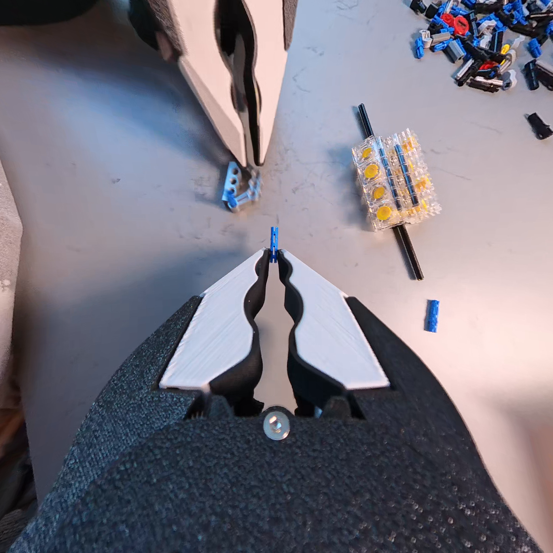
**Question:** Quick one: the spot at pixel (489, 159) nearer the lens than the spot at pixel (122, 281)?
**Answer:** No

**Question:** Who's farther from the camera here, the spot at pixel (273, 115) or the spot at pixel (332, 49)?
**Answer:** The spot at pixel (332, 49), I'd say.

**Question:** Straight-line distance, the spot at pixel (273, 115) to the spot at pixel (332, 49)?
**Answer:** About 11.6 cm.

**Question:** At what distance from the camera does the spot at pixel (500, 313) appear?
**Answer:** The camera is 17.6 cm from the spot at pixel (500, 313).

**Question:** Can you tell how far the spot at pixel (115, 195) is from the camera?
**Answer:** Approximately 17.8 cm.

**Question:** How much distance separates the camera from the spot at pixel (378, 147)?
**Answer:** 17.1 cm.

